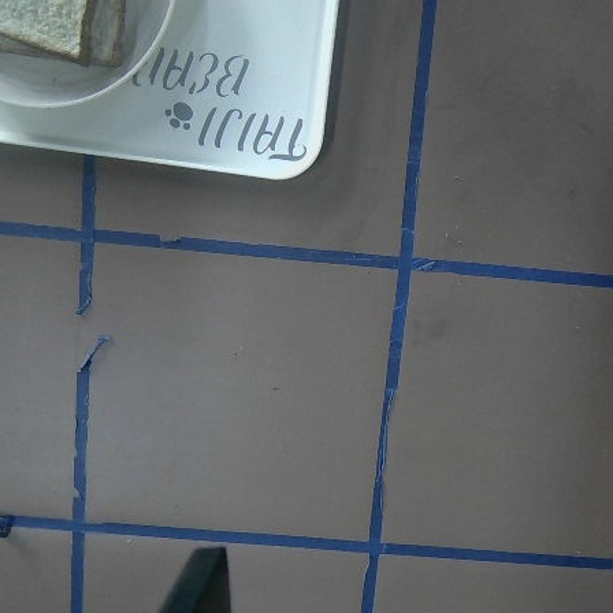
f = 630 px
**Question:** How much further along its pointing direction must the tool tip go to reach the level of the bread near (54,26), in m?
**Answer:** 0.290

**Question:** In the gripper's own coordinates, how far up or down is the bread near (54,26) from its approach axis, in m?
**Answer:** up: 0.237

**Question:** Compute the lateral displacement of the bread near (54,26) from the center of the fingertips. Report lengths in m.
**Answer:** left: 0.228

